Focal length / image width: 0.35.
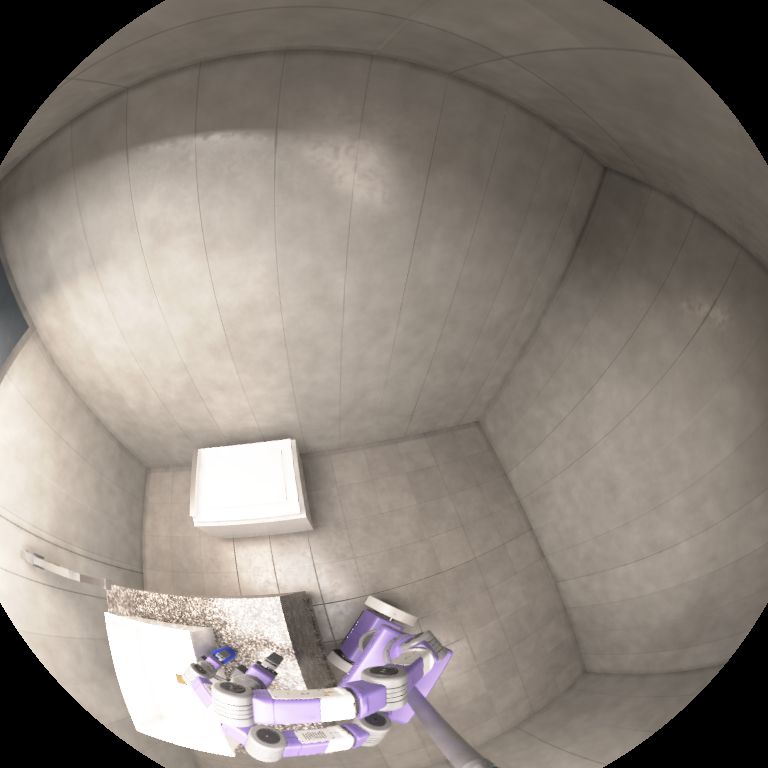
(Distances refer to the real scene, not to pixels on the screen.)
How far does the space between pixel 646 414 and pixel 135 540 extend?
364.4cm

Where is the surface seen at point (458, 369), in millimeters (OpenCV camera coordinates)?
(543, -106, 1890)

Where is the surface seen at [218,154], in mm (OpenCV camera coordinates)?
(-581, -806, 554)

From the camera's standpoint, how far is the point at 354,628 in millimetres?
1144

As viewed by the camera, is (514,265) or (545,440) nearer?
(514,265)

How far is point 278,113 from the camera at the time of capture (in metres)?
0.517

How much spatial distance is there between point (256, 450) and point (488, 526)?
1.923 metres

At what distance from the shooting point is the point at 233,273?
934 millimetres

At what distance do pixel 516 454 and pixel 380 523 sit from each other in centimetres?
132.2

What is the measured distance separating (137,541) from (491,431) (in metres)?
3.410

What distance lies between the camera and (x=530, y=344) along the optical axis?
1.863 metres

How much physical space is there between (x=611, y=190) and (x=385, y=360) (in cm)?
183.5

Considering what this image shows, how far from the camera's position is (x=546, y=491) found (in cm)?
177.4

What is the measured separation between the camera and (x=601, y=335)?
1.239 meters

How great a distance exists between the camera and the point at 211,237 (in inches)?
30.84

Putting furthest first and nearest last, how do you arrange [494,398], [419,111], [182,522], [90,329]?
[494,398], [182,522], [90,329], [419,111]

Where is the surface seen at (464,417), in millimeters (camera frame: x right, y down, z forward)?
(788, 328, 2514)

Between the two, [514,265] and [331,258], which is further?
[514,265]

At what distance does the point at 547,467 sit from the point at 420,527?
111.9 centimetres

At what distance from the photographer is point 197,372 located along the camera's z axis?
1230 mm

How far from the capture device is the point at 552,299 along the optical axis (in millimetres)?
1572

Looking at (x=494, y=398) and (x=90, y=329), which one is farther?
(x=494, y=398)

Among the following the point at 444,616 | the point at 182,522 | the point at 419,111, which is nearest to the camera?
the point at 419,111
